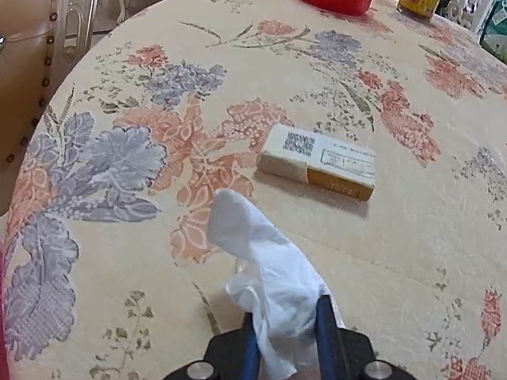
**Question:** What depth direction, closer to the camera or farther from it, takes the box near x=318, y=169 to the tissue?
**Answer:** Closer.

**Question:** Relative to where the tissue is in the frame, is the box near x=318, y=169 up or down?
**Answer:** Up.

